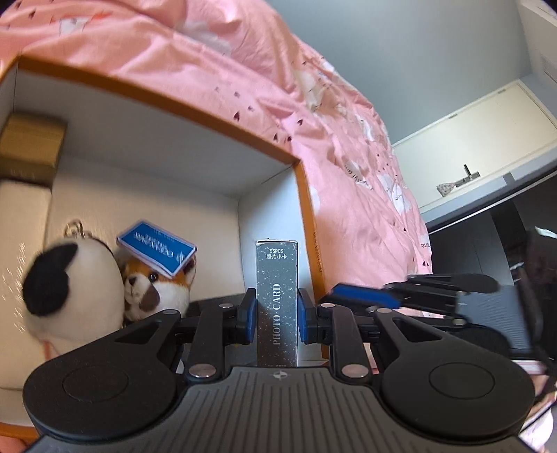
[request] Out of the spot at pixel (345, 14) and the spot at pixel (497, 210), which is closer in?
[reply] Closer: the spot at pixel (345, 14)
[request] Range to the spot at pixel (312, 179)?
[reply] Looks like 40 centimeters.
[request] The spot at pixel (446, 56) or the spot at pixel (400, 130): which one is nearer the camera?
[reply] Closer: the spot at pixel (446, 56)
